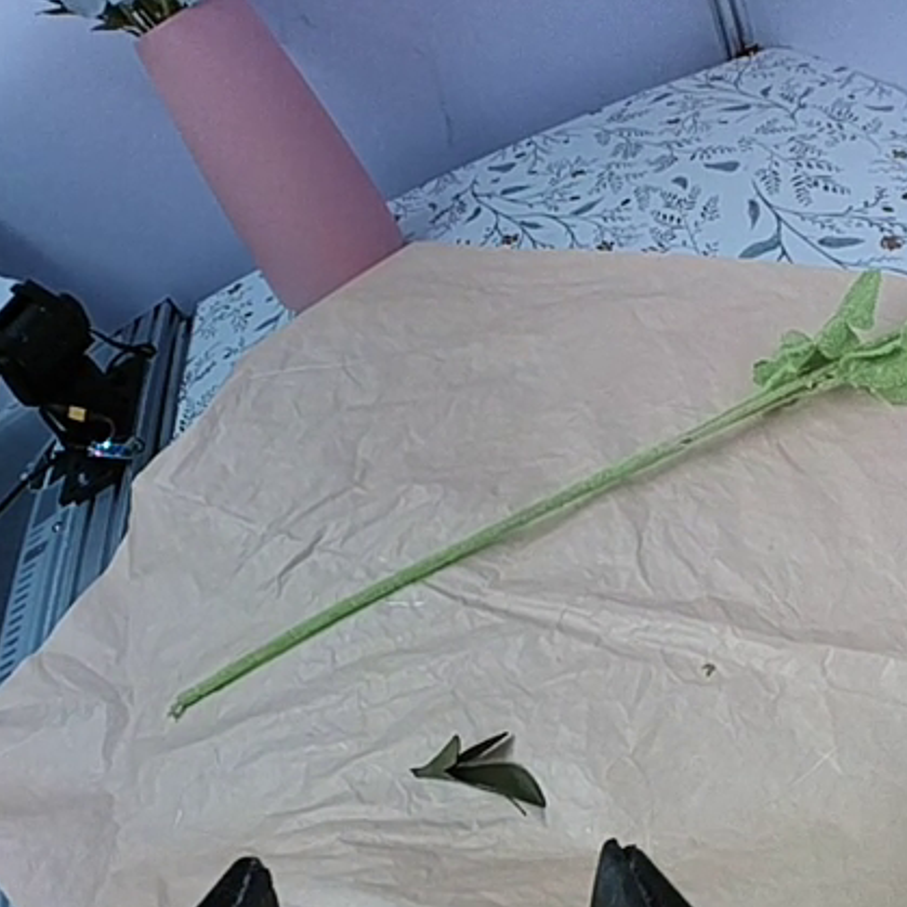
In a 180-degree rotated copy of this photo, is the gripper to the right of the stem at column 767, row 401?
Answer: yes
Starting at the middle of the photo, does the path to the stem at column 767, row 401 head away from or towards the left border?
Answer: away from
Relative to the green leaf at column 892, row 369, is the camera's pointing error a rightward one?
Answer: no
